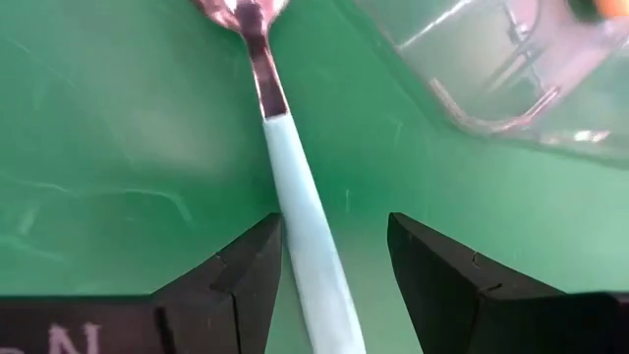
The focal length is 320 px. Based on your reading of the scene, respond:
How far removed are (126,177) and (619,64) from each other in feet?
0.666

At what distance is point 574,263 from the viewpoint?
141 millimetres

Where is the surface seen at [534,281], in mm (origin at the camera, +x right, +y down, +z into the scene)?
(45, 22, 64)

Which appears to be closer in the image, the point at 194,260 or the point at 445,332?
the point at 445,332

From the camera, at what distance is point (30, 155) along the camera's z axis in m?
0.108

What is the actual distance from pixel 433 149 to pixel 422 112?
16 mm

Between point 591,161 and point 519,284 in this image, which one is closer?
point 519,284

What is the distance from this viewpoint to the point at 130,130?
0.366 ft

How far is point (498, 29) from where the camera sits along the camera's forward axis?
0.125 metres

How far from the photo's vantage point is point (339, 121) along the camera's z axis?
121 millimetres

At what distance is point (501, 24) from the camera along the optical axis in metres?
0.125

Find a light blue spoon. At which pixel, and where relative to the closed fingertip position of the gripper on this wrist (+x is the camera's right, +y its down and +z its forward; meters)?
[294,197], offset (-0.017, -0.011, 0.003)

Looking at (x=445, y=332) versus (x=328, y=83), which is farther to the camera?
(x=328, y=83)

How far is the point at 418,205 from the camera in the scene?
129 millimetres

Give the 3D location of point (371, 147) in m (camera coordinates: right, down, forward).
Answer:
(0.023, -0.010, 0.124)

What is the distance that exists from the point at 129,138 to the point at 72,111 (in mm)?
20

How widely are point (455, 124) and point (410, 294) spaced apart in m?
0.072

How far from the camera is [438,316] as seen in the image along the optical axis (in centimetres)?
7.6
